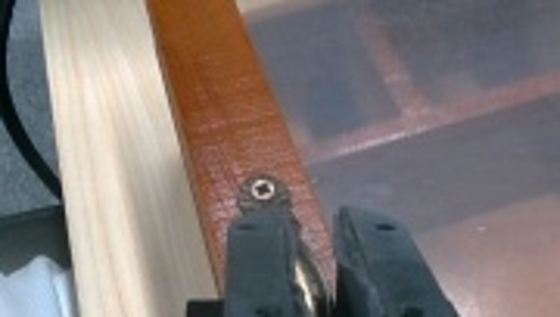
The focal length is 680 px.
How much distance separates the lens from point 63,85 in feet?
0.982

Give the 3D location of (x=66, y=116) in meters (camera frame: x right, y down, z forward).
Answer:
(-0.091, -0.018, 0.286)

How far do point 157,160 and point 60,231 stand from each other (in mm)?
177

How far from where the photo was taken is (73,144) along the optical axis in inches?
10.81

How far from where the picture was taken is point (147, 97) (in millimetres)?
287

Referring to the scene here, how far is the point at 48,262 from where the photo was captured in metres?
0.348

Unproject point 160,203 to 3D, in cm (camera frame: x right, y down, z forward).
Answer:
(-4.5, 1.7, 24.9)

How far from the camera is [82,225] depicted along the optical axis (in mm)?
246

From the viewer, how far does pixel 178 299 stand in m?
0.221

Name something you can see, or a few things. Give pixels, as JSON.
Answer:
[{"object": "small metal latch", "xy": [306, 287]}]

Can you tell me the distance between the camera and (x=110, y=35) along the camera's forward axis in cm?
31.8

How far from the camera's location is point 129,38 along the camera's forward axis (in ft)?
1.031
